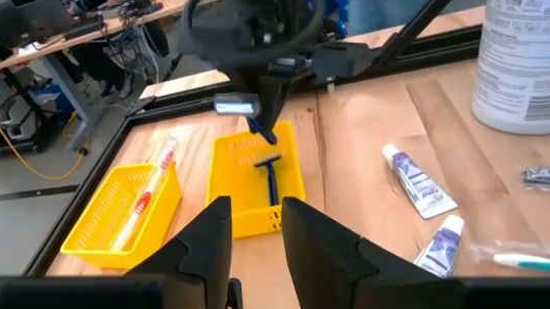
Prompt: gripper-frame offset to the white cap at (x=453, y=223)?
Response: 8.0 inches right, 4.3 inches down and 6.9 inches forward.

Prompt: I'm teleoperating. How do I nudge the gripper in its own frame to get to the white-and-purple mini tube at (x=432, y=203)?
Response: 8.1 inches right, 4.3 inches down and 8.4 inches forward.

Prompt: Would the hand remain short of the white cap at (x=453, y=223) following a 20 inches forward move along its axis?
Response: No.

